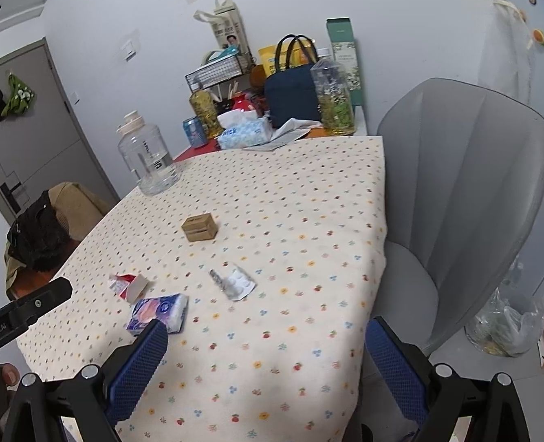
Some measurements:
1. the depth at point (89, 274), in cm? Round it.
Around 40 cm.
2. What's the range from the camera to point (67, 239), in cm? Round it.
Around 65 cm.
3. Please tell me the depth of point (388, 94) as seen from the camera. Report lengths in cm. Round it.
Around 82 cm.
